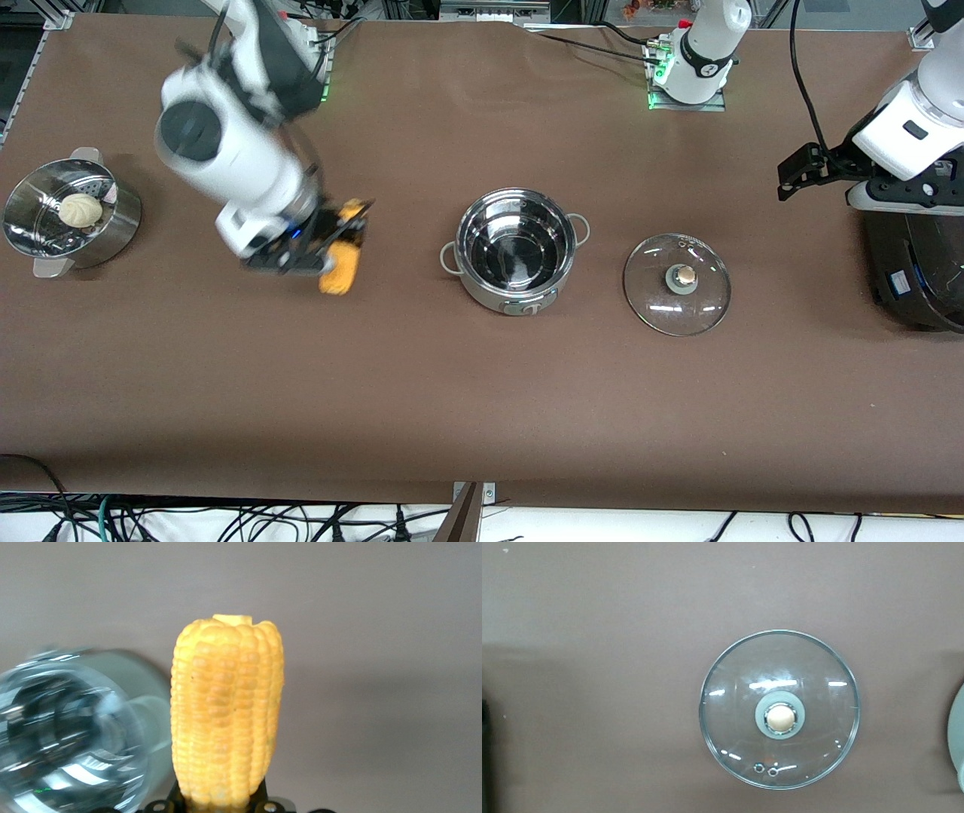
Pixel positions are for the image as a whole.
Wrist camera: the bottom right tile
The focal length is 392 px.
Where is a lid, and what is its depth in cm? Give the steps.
Location: (738, 701)
Edges: (699, 709), (860, 709)
Apparent size = 860 - 699 = 161 px
Actual size ~ 24.1 cm
Depth = focal length * actual size / apparent size = 392 * 24.1 / 161 = 58.7 cm
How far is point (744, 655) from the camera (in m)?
0.578
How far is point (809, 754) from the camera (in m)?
0.593
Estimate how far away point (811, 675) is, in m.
0.581
